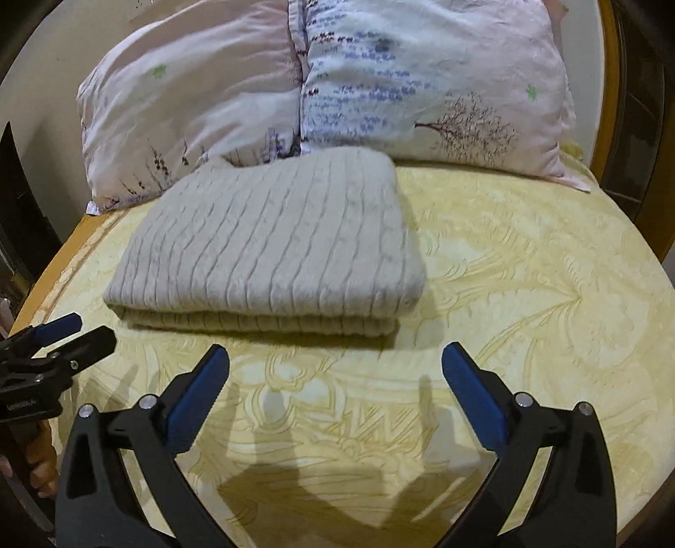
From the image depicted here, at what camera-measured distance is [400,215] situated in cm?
14.1

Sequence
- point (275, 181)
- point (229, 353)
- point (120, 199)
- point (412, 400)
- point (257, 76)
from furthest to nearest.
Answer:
point (120, 199) → point (257, 76) → point (275, 181) → point (229, 353) → point (412, 400)

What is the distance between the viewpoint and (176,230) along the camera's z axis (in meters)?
0.165

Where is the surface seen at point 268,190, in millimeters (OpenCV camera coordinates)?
(-52, -65, 188)

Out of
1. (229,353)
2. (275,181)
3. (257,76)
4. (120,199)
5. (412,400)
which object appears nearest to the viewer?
(412,400)

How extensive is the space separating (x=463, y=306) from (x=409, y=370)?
0.060 m

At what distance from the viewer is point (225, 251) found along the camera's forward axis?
148 millimetres

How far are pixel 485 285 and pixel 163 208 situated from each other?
27.4 centimetres

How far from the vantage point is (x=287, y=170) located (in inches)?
8.25

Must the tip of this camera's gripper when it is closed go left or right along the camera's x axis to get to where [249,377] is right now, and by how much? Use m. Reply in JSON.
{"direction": "left", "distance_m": 0.050}

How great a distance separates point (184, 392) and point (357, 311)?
8.3 cm

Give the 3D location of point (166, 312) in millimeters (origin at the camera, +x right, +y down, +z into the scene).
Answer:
(-118, 26, 151)

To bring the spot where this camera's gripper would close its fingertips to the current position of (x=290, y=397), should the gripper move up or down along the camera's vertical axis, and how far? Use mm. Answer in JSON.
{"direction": "down", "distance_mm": 28}

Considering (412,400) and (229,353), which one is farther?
(229,353)

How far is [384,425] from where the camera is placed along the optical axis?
0.111 metres

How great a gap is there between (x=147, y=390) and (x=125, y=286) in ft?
0.258

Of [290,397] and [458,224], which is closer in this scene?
[290,397]

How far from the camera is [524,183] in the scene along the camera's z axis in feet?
0.873

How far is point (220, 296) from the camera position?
134 millimetres

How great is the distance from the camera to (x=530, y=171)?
0.879ft

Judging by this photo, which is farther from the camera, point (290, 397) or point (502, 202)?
point (502, 202)

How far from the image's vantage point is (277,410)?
0.393 ft

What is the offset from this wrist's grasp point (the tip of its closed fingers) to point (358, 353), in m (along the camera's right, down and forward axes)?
(0.011, 0.008, 0.011)

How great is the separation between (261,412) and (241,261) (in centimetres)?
8.5

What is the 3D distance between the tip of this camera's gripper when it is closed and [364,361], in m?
0.020

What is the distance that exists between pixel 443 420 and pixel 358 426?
43 millimetres

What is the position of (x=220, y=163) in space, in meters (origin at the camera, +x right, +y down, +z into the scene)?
(-0.158, -0.152, 0.305)
